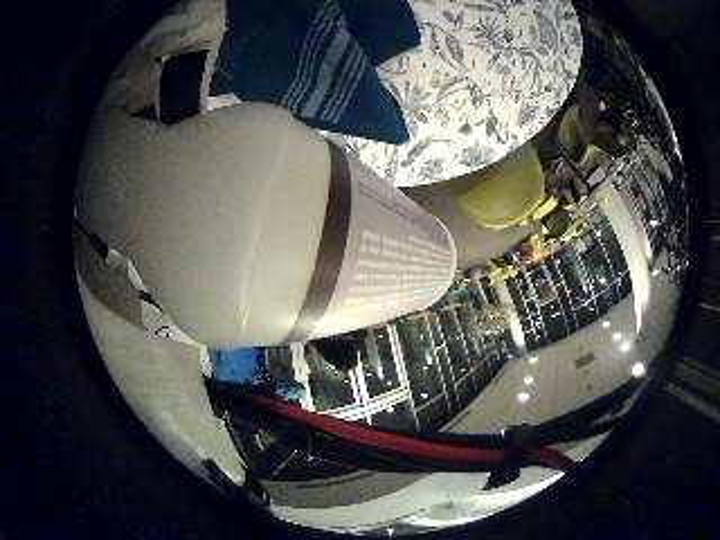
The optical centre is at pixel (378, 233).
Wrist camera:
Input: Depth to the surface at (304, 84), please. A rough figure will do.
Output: Maybe 14 cm.
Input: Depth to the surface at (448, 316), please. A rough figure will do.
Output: Maybe 383 cm.
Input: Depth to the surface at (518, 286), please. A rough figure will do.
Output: Maybe 390 cm.
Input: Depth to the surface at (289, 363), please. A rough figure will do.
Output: Maybe 269 cm.
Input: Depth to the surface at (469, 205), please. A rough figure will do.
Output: Maybe 73 cm.
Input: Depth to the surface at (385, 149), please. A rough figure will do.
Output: Maybe 33 cm.
